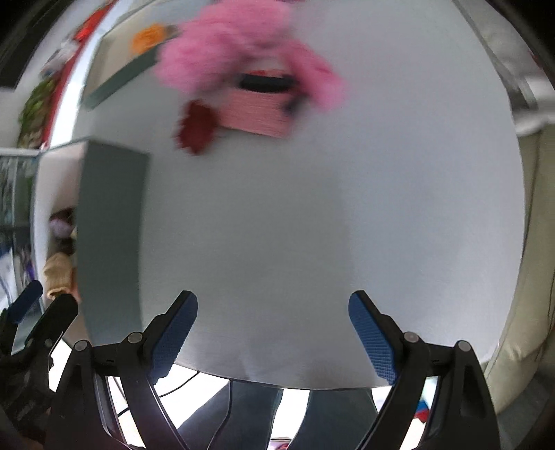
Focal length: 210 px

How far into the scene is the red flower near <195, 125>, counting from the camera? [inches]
Around 6.5 in
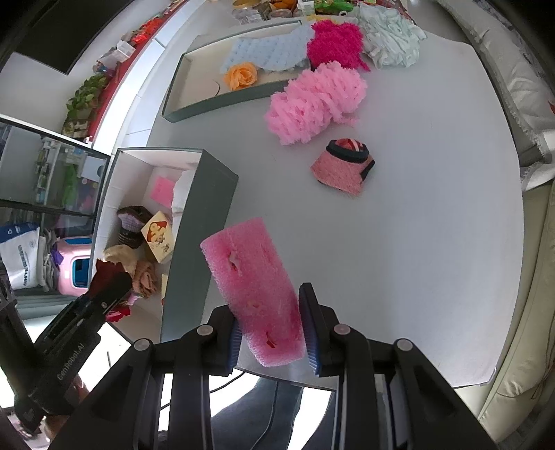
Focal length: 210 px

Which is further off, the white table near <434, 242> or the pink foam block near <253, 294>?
The white table
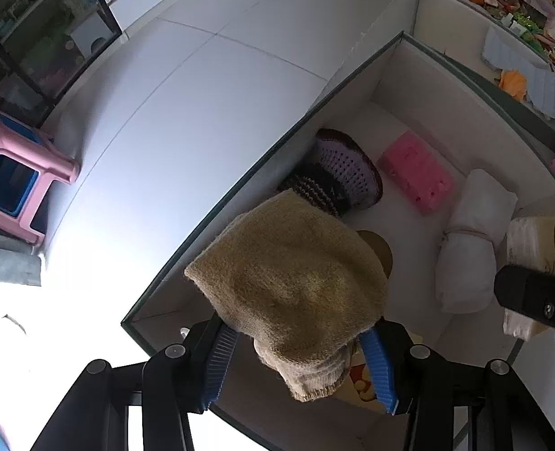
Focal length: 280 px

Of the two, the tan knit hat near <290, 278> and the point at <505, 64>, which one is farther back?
The point at <505, 64>
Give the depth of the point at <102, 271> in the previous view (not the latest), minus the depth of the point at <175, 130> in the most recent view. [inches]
-28.8 in
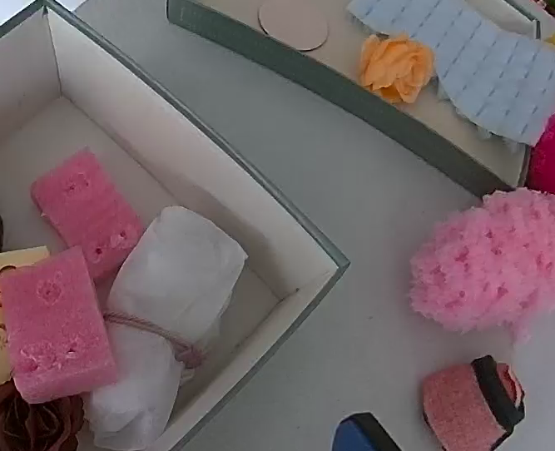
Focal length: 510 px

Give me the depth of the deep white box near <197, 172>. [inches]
Around 10.4 in
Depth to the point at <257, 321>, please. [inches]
Around 11.9 in
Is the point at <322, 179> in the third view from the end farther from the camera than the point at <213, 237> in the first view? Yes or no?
Yes
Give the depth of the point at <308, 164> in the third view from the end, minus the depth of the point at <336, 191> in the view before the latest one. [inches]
3.3 in
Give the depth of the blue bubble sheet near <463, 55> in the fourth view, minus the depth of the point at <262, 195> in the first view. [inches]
8.3 in
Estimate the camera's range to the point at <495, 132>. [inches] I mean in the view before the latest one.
Around 6.9 in
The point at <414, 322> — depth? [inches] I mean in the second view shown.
Around 8.7 in
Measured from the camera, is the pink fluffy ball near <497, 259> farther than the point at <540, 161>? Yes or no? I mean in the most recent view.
No
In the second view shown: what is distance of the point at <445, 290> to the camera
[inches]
Around 8.4 in
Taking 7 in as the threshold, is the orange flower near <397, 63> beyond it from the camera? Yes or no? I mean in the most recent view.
Yes
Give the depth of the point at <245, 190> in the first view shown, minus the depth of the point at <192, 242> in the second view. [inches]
-1.3 in
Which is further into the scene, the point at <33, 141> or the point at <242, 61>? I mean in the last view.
The point at <242, 61>
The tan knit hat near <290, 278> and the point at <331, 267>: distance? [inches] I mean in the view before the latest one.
Around 0.6 in
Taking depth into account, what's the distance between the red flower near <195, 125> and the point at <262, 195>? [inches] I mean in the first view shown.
Around 3.6 in
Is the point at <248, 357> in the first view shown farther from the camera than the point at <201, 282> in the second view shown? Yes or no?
No
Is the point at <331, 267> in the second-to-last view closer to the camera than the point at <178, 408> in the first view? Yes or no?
Yes
